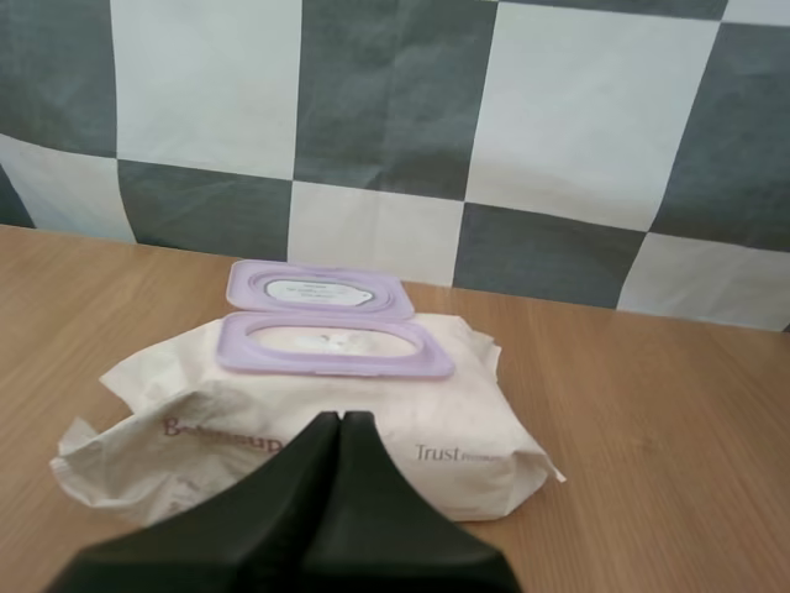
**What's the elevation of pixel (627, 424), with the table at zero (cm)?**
Measured up from the table, pixel (627, 424) is at 0.0 cm.

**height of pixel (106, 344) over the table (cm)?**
Pixel (106, 344) is 0.0 cm above the table.

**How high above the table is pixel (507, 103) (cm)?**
Pixel (507, 103) is 16.1 cm above the table.

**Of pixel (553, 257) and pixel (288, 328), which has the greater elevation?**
Of pixel (553, 257) and pixel (288, 328), pixel (288, 328) is higher.

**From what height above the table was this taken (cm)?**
The lens's height over the table is 22.2 cm.

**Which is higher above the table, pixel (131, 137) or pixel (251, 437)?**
The one that's higher is pixel (131, 137).

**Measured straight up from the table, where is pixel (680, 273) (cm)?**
Measured up from the table, pixel (680, 273) is at 4.6 cm.

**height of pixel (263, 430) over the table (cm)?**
Pixel (263, 430) is 5.7 cm above the table.

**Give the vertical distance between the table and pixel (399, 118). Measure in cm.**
Measured up from the table, pixel (399, 118) is at 13.7 cm.

